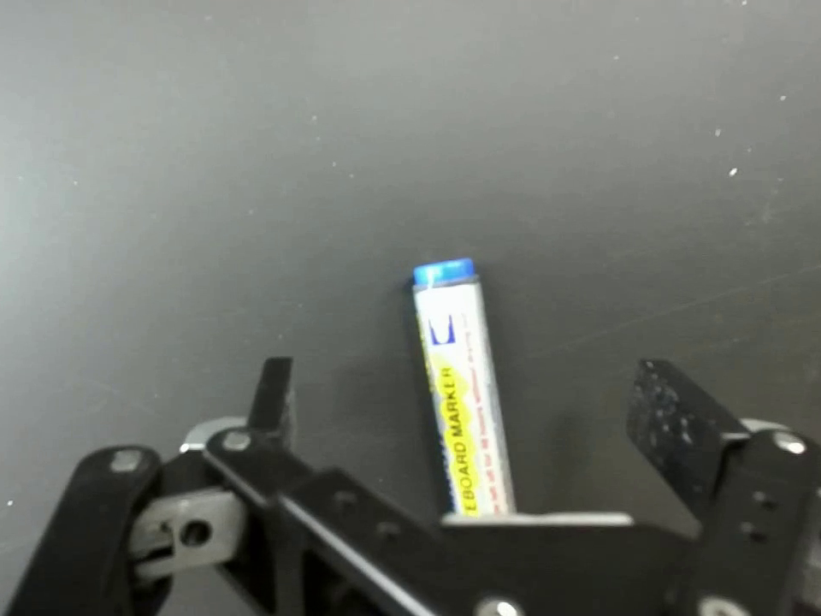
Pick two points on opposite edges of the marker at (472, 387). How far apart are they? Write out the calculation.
Physical size: about 1.8 cm
Edge pixels: (432, 394), (495, 384)
Size in the image = sqrt((495 - 432)^2 + (394 - 384)^2) = 64 px
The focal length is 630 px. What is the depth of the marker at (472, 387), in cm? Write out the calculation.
Distance = focal length * physical size / size in the image = 630 * 1.8 / 64 = 17.7 cm
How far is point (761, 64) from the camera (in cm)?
19.7
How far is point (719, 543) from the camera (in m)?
0.081
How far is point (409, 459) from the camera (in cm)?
18.9
